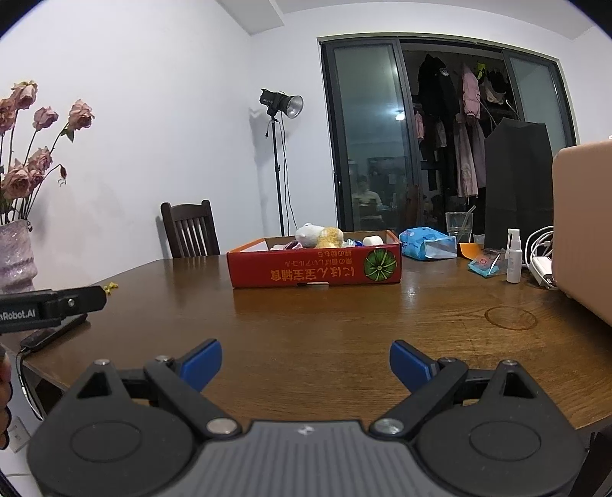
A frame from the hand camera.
Let me know the depth of the blue pack @ [426, 244].
A) 34.8 cm
B) 62.2 cm
C) 10.9 cm
D) 19.5 cm
B

When you look at this picture and think about how far things are from the camera, which would you say is nearer, the spray bottle @ [513, 256] or the surface at [250, 74]?
A) the spray bottle @ [513, 256]
B) the surface at [250, 74]
A

How far from the camera would you say the surface at [332, 477] is?
A) 32.2 cm
B) 16.1 cm
C) 8.0 cm
D) 4.0 cm
D

What's the camera depth reading for the surface at [313, 232]?
A) 67.2 cm
B) 44.9 cm
A

Estimate the camera's range to the surface at [110, 77].
A) 132.4 cm
B) 257.7 cm
C) 501.4 cm
D) 68.0 cm
D

